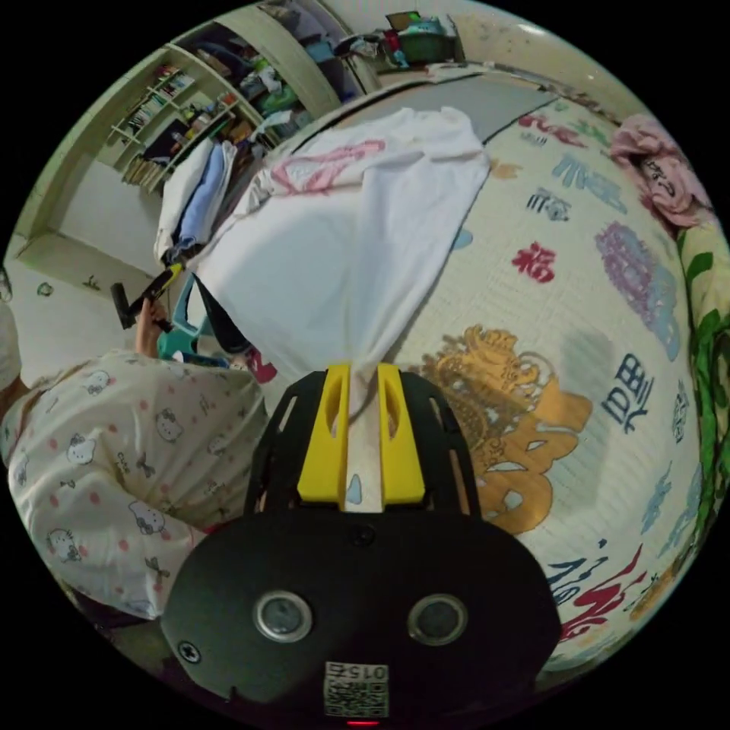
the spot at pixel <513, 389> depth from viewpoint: 0.224 m
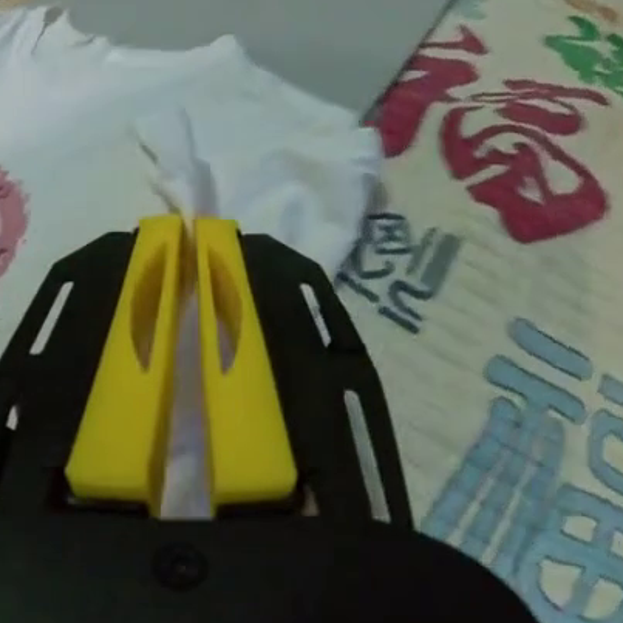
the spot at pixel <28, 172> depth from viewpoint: 0.340 m
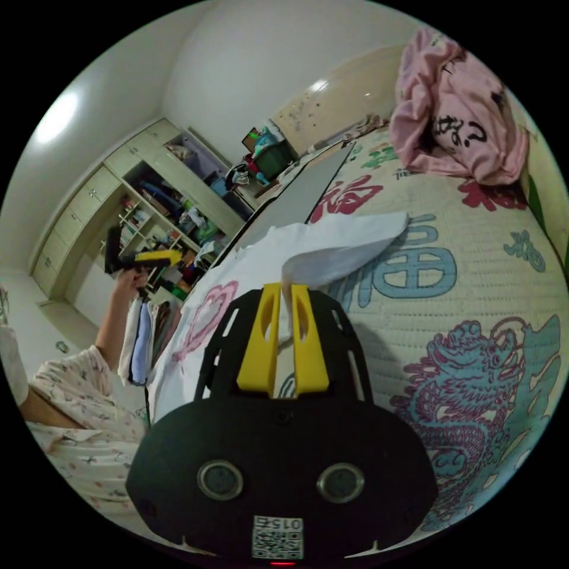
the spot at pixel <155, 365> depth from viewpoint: 0.787 m
